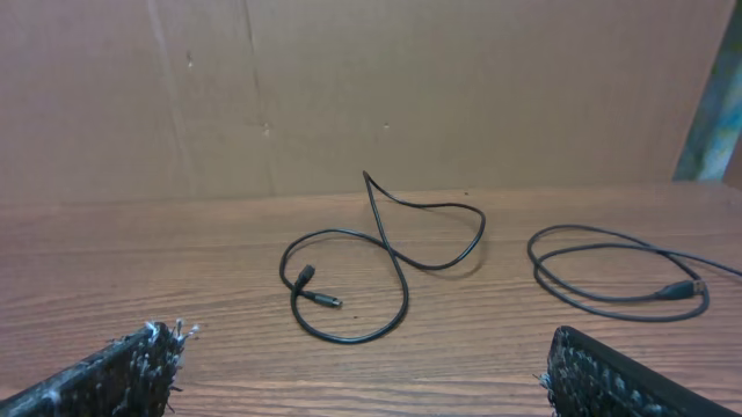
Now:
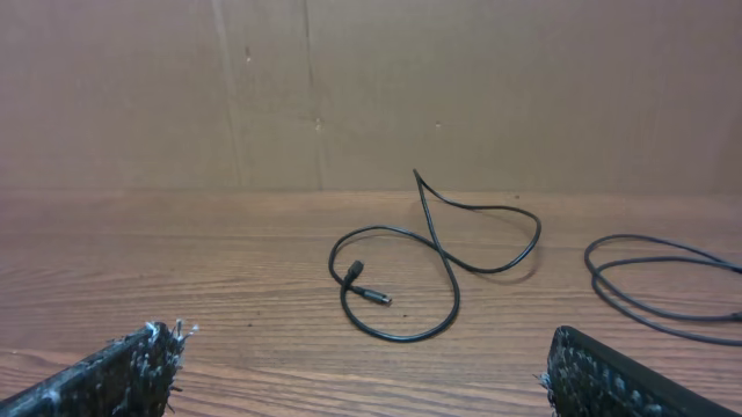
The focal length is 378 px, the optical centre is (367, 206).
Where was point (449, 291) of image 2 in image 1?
[398, 290]
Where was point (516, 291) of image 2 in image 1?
[463, 285]
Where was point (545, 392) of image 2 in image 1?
[488, 381]
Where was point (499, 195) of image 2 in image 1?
[448, 193]
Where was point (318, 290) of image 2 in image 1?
[268, 297]
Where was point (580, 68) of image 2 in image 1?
[517, 69]
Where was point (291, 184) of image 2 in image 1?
[242, 191]
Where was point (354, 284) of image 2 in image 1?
[304, 289]
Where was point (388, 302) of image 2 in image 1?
[339, 305]
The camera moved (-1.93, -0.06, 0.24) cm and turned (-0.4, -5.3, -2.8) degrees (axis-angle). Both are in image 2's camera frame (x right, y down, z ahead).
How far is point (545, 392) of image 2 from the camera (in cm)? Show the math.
Same point in image 1: (488, 381)
Lens distortion: small
Without the rotation = (488, 381) rotated by (0.4, 5.3, 2.8) degrees = (518, 390)
Parallax in x = 518 - 545 = -27 px
Pixels from centre = 518 - 367 = 151 px
Depth = (focal length * move right - pixels from centre * move ahead) / parallax = (378 * (-1.93) - 151 * 0.24) / (-27) = (-729.54 - 36.24) / (-27) = -765.78 / (-27) = 28.4 cm
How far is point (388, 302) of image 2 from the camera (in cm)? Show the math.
Same point in image 1: (339, 305)
Lens distortion: small
Without the rotation = (339, 305) rotated by (0.4, 5.3, 2.8) degrees = (369, 301)
Parallax in x = 369 - 388 = -19 px
Pixels from centre = 369 - 367 = 2 px
Depth = (focal length * move right - pixels from centre * move ahead) / parallax = (378 * (-1.93) - 2 * 0.24) / (-19) = (-729.54 - 0.48) / (-19) = -730.02 / (-19) = 38.4 cm
